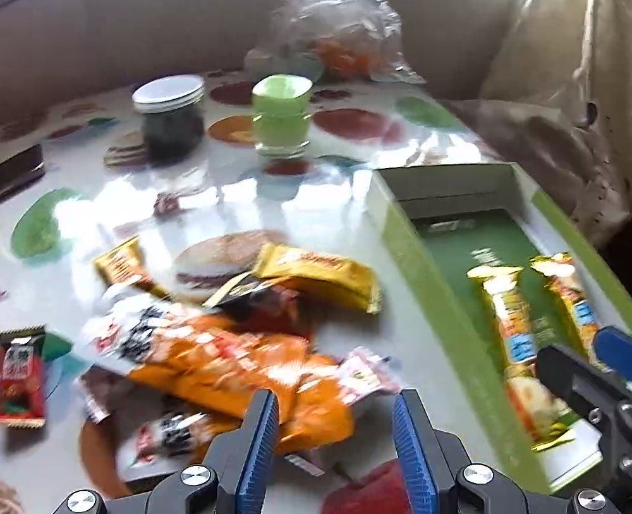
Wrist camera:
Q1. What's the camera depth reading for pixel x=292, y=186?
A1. 32.5 centimetres

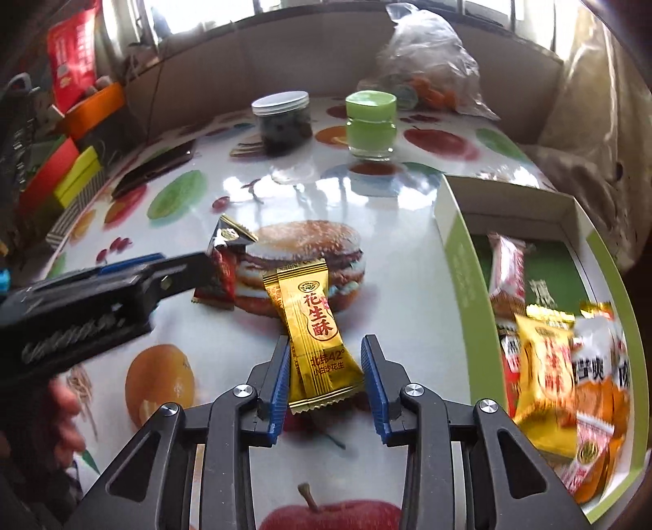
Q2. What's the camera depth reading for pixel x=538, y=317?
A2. 10.5 centimetres

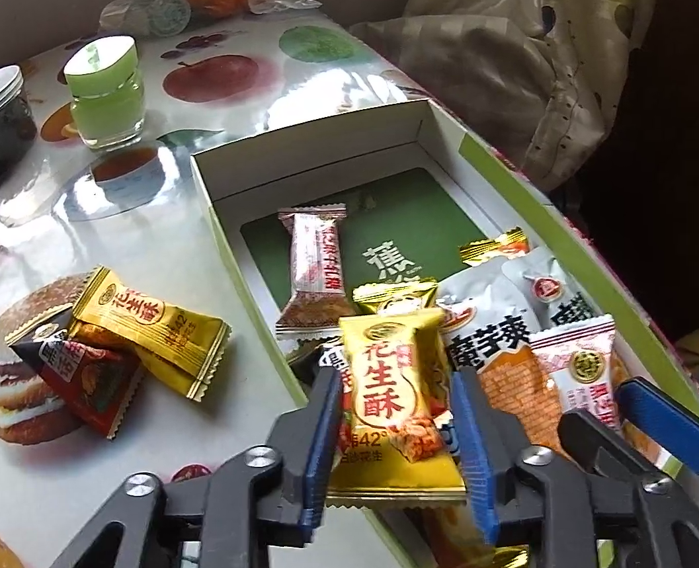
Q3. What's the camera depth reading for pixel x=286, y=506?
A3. 7.2 centimetres

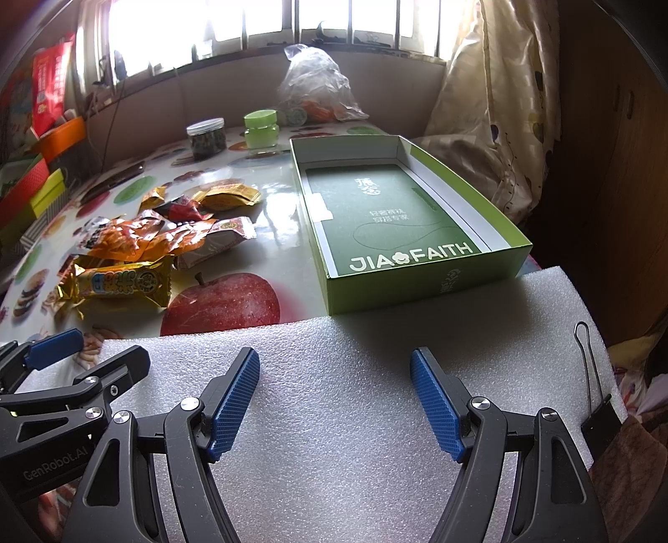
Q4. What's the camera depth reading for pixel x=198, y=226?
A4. 18.4 centimetres

